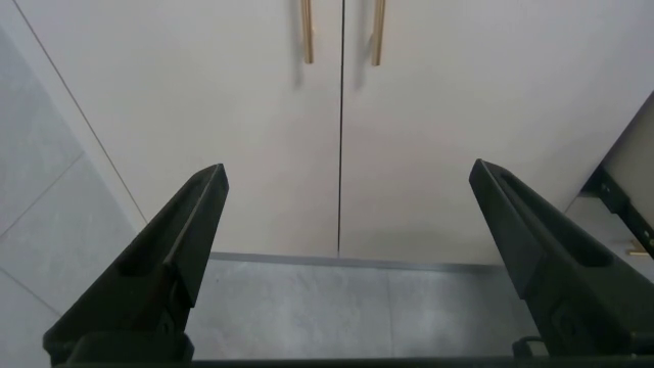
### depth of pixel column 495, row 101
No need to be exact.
17 in

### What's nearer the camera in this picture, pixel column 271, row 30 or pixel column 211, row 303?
pixel column 271, row 30

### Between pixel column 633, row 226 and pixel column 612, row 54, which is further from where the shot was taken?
pixel column 633, row 226

